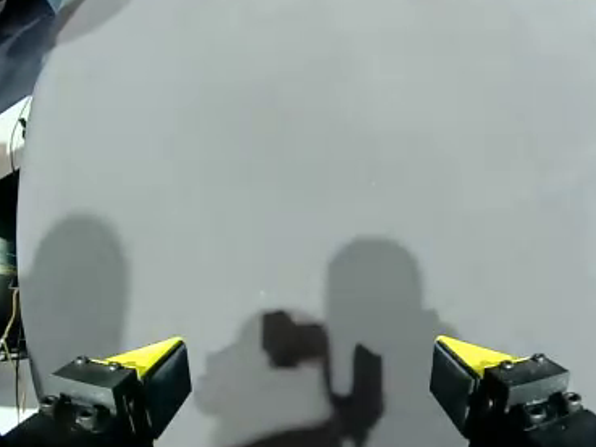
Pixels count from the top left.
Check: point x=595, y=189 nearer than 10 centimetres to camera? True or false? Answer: False.
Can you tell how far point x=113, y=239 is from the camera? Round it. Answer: 27 centimetres.
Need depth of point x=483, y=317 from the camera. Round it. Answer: 23 centimetres.
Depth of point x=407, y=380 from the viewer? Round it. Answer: 22 centimetres.
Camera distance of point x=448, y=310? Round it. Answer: 24 centimetres.
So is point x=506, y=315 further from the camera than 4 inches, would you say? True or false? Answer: True.
